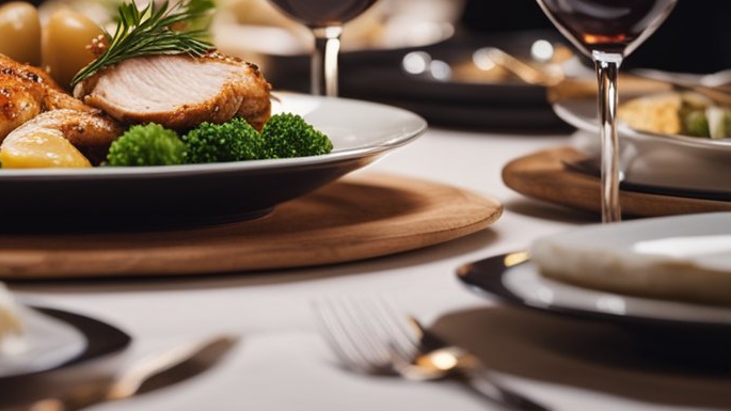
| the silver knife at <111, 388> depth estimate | 752 mm |
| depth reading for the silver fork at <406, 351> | 784 mm |
